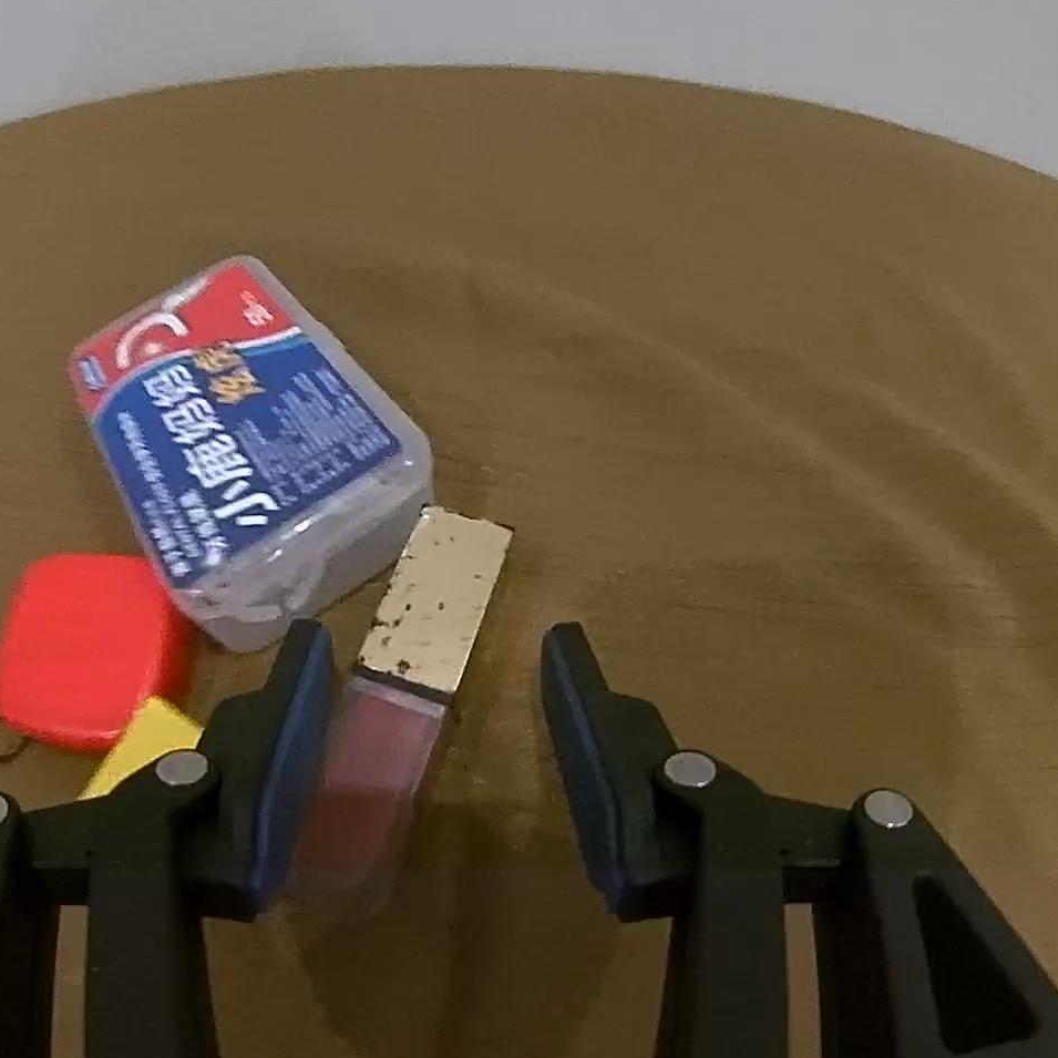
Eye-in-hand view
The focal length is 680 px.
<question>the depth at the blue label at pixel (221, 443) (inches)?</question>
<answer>5.1 in</answer>
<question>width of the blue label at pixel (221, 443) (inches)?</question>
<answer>2.0 in</answer>
